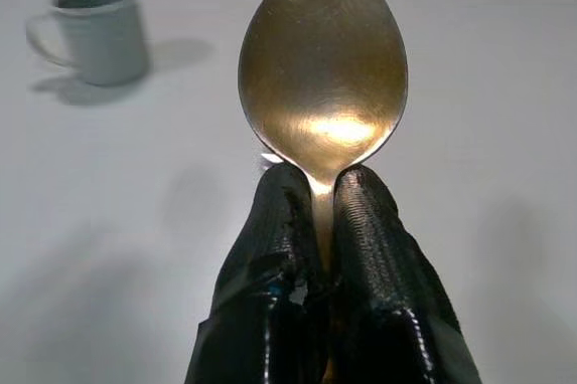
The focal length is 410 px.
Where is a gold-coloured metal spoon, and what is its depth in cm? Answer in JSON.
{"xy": [322, 78], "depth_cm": 11.2}
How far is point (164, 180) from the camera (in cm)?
28.6
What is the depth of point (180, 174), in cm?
29.0
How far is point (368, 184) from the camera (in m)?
0.089
